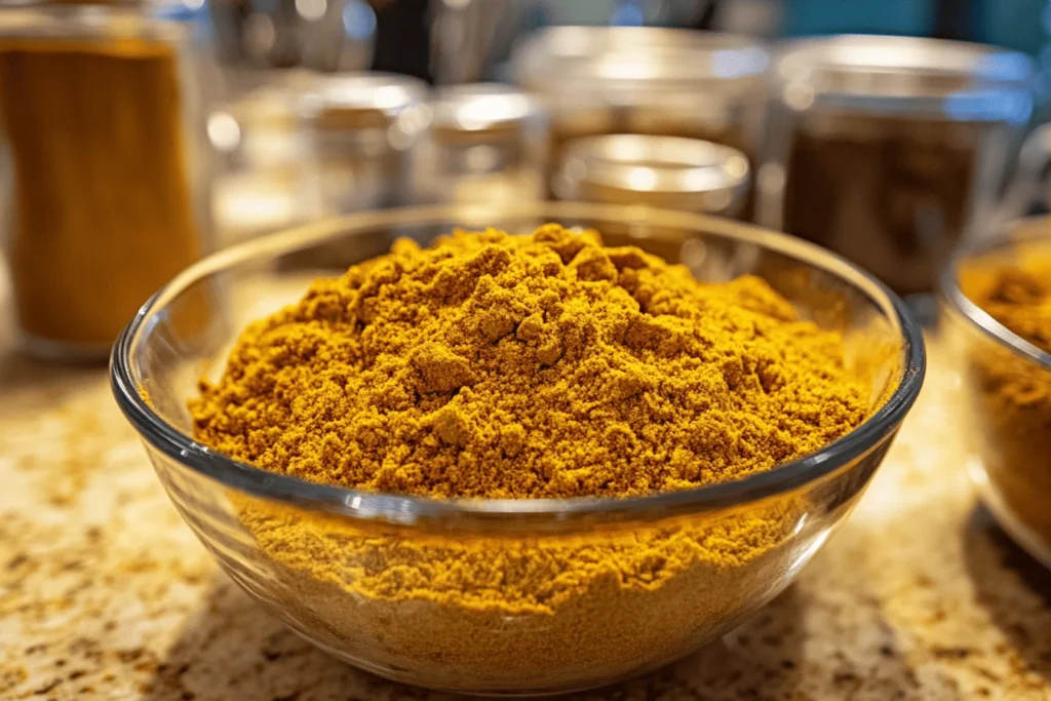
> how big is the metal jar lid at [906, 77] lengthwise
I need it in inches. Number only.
3.9
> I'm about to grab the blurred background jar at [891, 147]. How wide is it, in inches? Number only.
4.1
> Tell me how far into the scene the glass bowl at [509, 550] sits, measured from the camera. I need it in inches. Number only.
9.8
